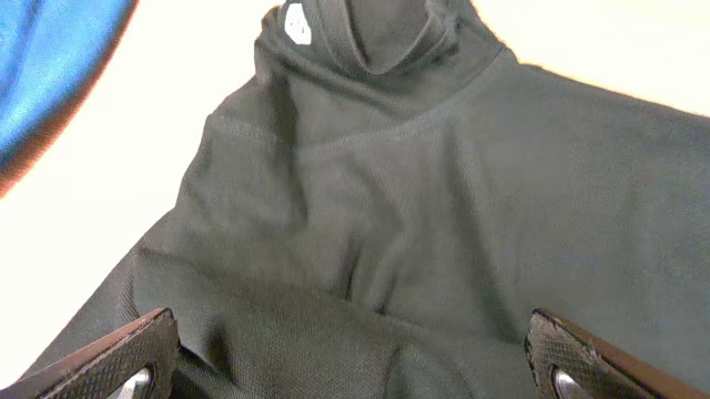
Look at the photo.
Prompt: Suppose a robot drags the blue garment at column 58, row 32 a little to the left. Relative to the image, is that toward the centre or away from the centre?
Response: away from the centre

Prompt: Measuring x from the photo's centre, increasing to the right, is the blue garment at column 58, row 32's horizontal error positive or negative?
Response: negative

